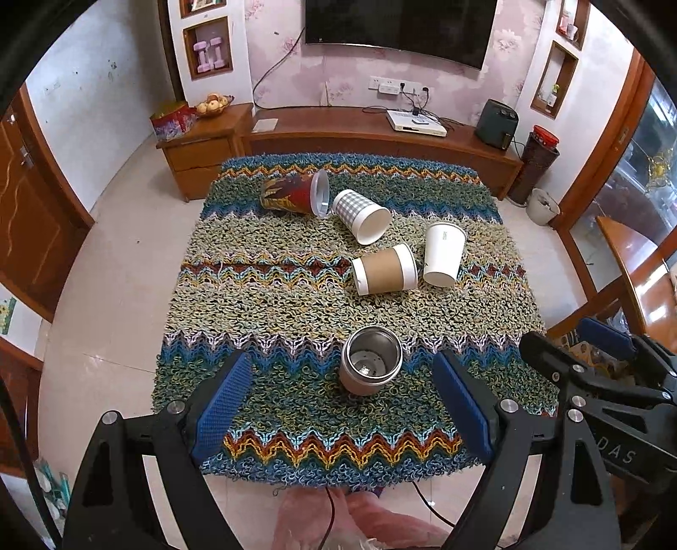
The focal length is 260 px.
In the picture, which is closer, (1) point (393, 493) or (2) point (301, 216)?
(2) point (301, 216)

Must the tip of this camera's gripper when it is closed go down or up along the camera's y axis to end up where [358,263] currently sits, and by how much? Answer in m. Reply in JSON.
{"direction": "up", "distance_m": 0.061}

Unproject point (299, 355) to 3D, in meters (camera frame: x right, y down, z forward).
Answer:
(-0.055, 0.101, 0.348)

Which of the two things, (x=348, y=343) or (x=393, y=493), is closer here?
(x=348, y=343)

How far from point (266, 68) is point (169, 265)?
1.30m

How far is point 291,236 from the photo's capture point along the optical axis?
450 mm

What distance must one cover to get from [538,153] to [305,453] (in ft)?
6.46

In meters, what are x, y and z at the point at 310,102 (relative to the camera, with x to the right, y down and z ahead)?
(-0.186, -1.171, 1.394)

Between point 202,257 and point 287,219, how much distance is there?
175 millimetres

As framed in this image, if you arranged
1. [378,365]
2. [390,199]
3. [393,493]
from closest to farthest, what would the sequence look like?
[378,365], [390,199], [393,493]

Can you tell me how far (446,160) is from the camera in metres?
1.35

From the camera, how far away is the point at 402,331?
37.0 cm

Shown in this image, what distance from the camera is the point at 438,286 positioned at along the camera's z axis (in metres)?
0.41

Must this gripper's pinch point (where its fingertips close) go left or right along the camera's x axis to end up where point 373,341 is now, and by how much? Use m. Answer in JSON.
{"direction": "right", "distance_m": 0.042}

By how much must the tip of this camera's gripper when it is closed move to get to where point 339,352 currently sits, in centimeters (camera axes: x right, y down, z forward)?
(0.0, 6.3, 22.2)

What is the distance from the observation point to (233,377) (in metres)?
0.10

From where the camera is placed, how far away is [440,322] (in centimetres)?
37.8

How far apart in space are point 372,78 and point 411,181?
1.25m

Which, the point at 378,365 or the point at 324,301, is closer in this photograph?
the point at 378,365

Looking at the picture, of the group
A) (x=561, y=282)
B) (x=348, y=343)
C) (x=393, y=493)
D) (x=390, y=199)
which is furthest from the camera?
(x=561, y=282)

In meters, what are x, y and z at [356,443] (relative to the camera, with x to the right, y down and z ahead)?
(0.023, 0.207, 0.290)

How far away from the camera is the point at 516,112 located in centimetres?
121.6

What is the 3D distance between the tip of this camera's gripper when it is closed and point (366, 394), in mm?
210

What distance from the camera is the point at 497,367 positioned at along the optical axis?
34.0 cm

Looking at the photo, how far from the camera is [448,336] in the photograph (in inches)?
14.45

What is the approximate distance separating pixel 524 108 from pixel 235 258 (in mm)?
2034

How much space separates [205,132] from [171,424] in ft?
4.65
